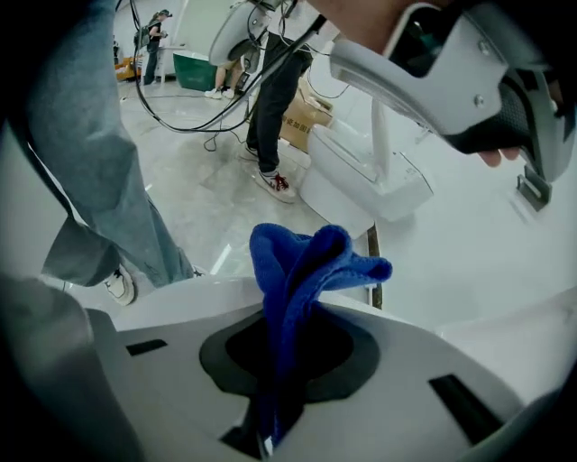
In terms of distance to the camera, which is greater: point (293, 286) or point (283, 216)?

point (283, 216)

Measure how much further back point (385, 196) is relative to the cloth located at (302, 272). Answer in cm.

54.2

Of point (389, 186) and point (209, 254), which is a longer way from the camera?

point (389, 186)

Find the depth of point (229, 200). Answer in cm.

67.5

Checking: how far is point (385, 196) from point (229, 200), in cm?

83.5

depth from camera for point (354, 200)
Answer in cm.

72.9

